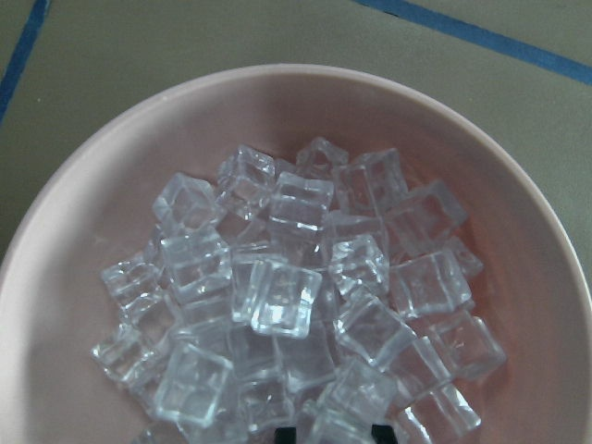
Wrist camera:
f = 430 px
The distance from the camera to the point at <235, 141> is 7 inches.
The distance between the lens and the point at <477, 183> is 6 inches.
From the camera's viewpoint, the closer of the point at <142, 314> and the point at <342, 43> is the point at <142, 314>.
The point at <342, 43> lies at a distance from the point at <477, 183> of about 5 inches.
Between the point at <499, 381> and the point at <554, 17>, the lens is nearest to the point at <499, 381>.
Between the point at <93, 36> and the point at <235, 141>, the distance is 5 inches.
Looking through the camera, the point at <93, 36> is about 10 inches away.
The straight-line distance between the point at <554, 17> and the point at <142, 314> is 11 inches.
